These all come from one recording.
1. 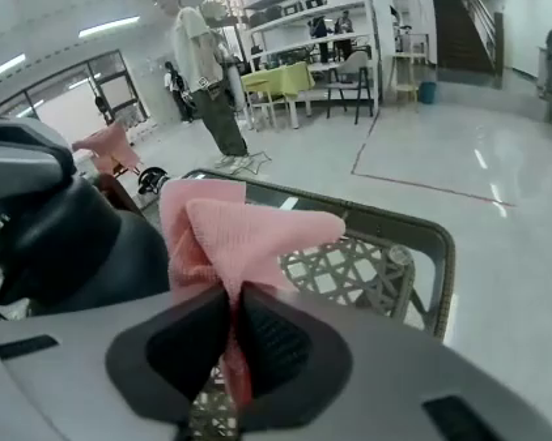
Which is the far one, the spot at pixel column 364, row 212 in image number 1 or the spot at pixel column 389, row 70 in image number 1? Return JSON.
{"value": "spot at pixel column 389, row 70 in image number 1"}
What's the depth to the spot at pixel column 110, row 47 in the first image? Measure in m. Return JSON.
{"value_m": 2.63}
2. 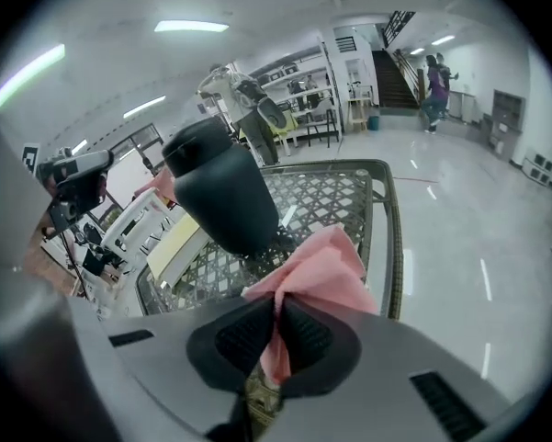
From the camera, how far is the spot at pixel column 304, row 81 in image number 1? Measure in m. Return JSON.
{"value_m": 2.13}
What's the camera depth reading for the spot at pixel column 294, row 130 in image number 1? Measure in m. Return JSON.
{"value_m": 2.26}
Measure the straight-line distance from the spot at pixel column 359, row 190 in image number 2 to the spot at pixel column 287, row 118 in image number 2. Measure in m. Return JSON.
{"value_m": 2.68}
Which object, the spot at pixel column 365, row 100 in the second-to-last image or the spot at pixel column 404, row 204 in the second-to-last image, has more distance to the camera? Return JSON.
{"value": "spot at pixel column 365, row 100 in the second-to-last image"}
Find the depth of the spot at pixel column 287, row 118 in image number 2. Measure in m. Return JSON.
{"value_m": 2.24}
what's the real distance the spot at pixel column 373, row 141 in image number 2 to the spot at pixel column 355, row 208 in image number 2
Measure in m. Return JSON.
{"value_m": 2.60}
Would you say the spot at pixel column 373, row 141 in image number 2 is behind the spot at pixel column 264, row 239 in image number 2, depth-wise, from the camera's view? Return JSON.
{"value": true}
